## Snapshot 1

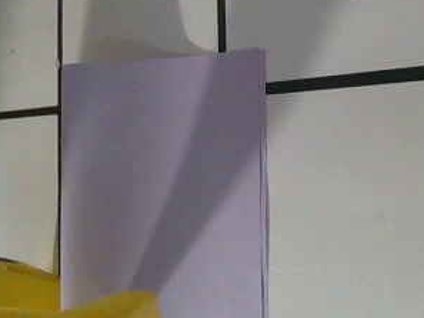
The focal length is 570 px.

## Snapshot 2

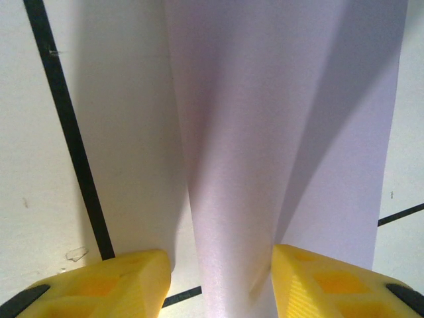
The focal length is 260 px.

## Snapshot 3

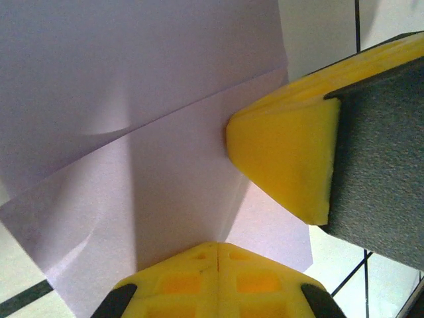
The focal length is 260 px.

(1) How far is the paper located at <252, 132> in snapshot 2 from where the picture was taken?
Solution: 3.4 in from the camera.
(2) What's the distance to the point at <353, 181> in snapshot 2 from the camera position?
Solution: It's 4.3 in away.
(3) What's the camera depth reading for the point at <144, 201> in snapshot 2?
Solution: Close to 3.2 in.
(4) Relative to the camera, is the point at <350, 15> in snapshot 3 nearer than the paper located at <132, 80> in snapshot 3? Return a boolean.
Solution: False
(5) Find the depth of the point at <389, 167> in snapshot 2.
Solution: It's 4.5 in away.
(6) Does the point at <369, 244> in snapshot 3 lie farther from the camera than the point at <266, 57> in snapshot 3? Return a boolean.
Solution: False
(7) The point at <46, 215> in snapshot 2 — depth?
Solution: 2.9 in or so.
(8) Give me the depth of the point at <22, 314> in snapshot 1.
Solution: That's 8.1 in.
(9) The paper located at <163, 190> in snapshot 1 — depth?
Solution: Roughly 8.5 in from the viewpoint.
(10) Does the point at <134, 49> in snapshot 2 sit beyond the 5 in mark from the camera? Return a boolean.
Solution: False
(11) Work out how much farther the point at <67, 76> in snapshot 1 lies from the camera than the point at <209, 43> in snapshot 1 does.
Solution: I'd say 2.4 in.
